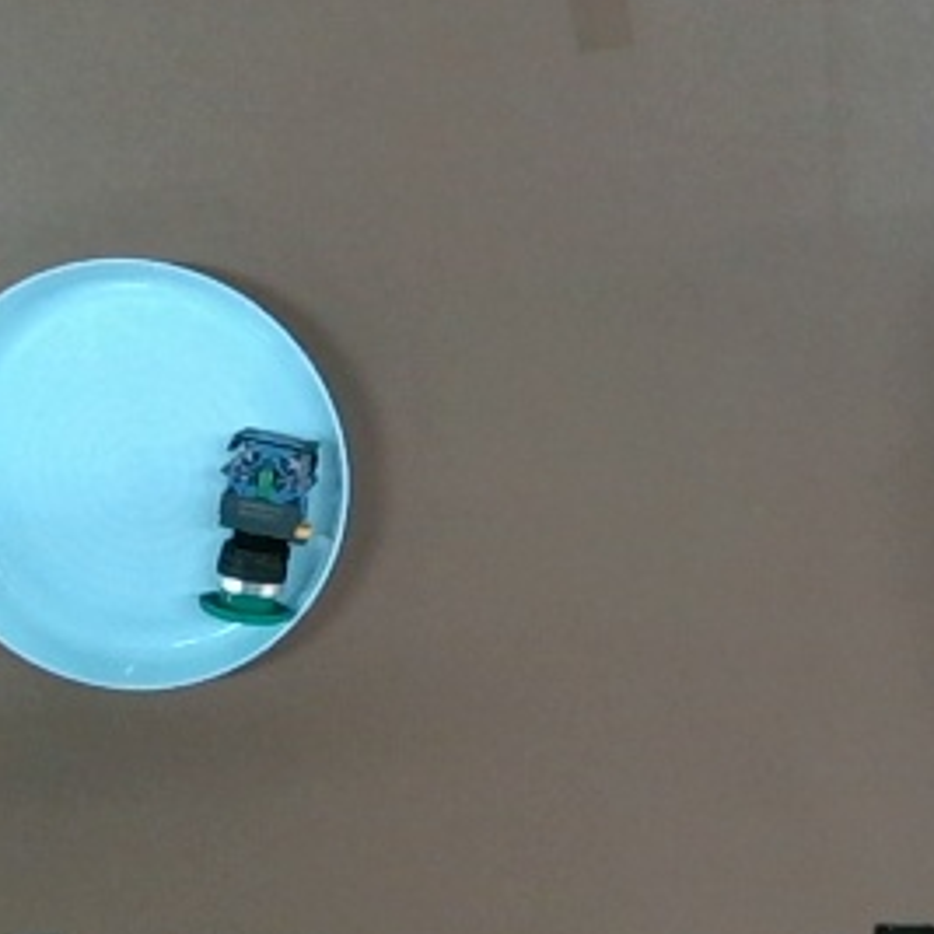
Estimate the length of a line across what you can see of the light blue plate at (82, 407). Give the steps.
Real span ≈ 18.3 cm
Opposite edges: (127, 260), (127, 687)
Span in the image = 687 - 260 = 427 px
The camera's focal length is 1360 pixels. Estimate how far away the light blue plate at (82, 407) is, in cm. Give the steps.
Distance = focal length · real span / span in the image = 1360 · 18.3 / 427 = 58.3 cm
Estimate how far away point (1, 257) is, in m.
0.57
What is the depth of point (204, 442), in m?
0.58
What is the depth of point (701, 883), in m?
0.61
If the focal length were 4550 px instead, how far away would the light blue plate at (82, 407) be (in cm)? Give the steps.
Distance = focal length · real span / span in the image = 4550 · 18.3 / 427 = 195.0 cm
